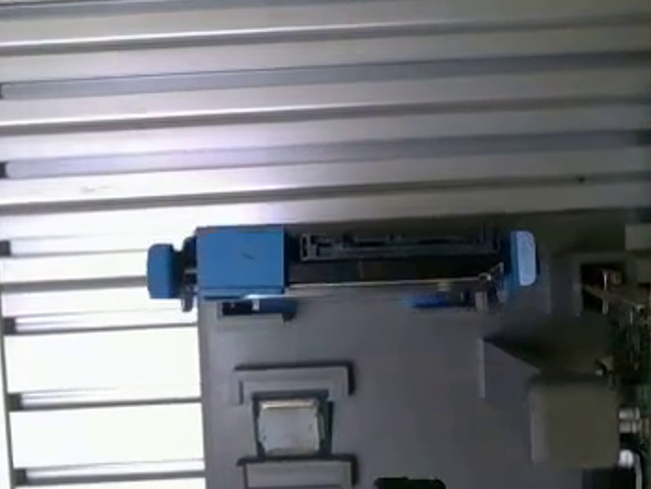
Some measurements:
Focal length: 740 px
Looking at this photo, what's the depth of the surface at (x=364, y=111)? Close to 37.9 centimeters.
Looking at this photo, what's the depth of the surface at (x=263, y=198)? Close to 38.0 centimeters.
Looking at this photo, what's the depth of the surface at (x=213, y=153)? Close to 38.1 centimeters.
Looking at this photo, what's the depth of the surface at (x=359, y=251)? Close to 22.3 centimeters.
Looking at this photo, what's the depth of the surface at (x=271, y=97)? Close to 38.1 centimeters.
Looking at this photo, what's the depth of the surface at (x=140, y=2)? Close to 38.6 centimeters.
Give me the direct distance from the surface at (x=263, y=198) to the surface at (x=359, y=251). roughly 16.4 centimeters
